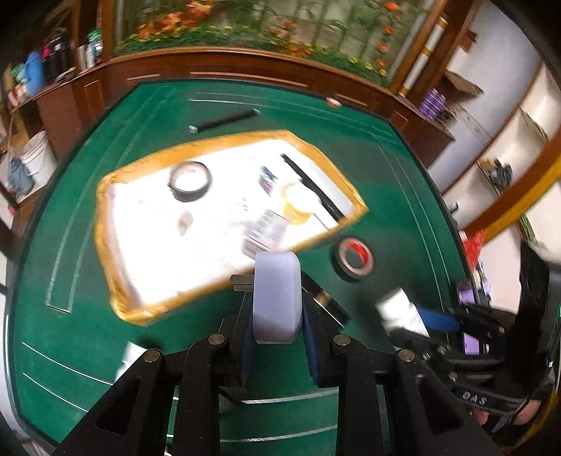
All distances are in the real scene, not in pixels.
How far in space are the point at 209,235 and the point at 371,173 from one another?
0.330 metres

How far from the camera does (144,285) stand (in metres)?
0.191

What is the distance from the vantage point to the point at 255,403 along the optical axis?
0.164 meters

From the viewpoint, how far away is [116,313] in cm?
17.0

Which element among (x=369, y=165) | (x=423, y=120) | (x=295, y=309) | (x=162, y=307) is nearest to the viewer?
(x=295, y=309)

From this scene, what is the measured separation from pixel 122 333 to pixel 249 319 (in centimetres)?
17.2

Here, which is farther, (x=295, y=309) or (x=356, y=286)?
(x=356, y=286)

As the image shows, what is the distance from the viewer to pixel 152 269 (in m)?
0.202

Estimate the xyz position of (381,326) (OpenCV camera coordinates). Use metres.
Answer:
(0.131, 0.107, 0.234)

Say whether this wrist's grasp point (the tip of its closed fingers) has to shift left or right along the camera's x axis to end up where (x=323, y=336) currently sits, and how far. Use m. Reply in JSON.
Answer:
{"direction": "right", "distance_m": 0.019}

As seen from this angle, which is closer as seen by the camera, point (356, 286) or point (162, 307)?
point (162, 307)

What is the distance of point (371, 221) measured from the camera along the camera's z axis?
0.316m

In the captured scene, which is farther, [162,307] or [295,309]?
[162,307]

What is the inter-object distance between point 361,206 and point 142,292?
10.82 inches

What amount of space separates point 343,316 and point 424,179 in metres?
0.467

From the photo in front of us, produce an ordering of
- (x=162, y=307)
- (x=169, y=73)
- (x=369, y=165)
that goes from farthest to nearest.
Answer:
1. (x=169, y=73)
2. (x=369, y=165)
3. (x=162, y=307)

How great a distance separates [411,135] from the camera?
1.133 meters

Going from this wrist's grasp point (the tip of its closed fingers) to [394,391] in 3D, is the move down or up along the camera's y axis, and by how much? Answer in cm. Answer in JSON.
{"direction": "down", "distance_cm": 1.7}

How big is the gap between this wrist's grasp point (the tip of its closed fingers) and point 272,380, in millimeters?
113

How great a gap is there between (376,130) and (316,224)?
442 mm

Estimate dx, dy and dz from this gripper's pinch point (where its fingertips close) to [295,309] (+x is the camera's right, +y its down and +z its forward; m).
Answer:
(0.009, -0.002, -0.030)

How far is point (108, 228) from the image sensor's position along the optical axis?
185 millimetres

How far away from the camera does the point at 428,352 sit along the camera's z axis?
118 millimetres

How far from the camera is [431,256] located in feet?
1.047

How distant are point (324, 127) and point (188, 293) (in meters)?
0.446

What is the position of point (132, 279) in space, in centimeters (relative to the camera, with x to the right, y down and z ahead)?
(-15.4, 4.0, 18.9)

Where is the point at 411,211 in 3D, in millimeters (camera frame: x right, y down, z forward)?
(264, -60, 363)
